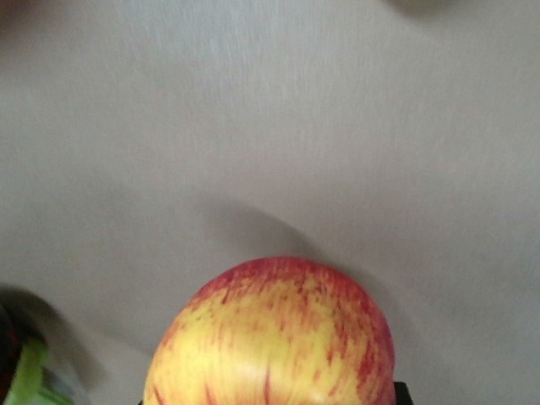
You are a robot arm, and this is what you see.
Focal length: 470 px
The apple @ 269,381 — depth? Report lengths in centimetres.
9.9
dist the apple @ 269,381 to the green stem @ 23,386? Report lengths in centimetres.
11.6
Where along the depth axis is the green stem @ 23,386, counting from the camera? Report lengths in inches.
6.7
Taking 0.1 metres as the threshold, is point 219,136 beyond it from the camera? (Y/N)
Y
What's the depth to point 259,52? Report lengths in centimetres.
16.8
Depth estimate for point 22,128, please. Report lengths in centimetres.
18.9
